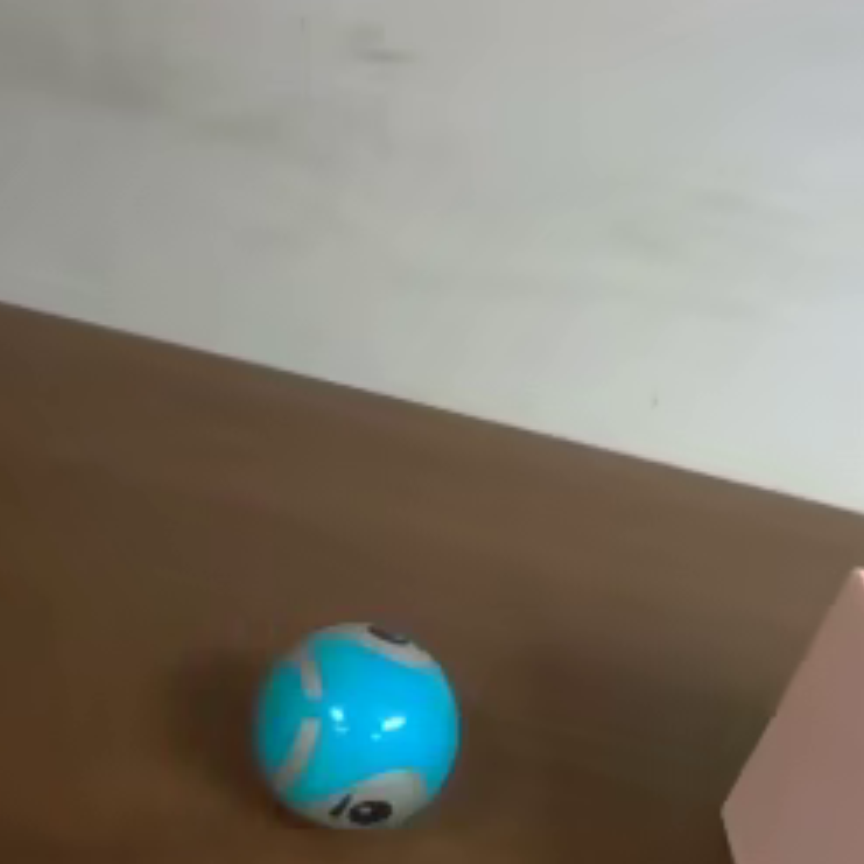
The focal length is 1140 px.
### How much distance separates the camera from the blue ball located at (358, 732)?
The camera is 31.1 centimeters from the blue ball located at (358, 732).

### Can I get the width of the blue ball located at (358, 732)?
5.7 centimeters

